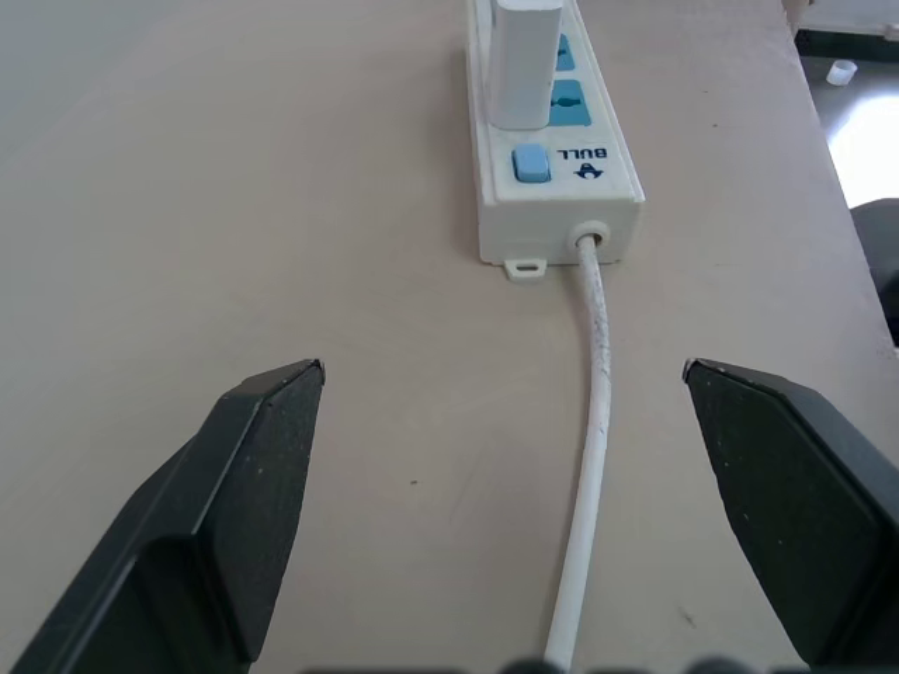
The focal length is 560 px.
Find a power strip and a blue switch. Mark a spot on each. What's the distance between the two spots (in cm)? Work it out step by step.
Power strip: at (556, 181), depth ≈ 19.2 cm
Blue switch: at (528, 155), depth ≈ 19.6 cm
Offset across the image ≈ 1.4 cm
Depth offset = 19.6 − 19.2 = 0.4 cm
Distance = √(offset across the image² + depth offset²) = √(1.4² + 0.4²) = 1.5 cm
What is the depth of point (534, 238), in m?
0.200
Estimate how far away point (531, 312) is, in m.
0.199
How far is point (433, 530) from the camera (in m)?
0.151
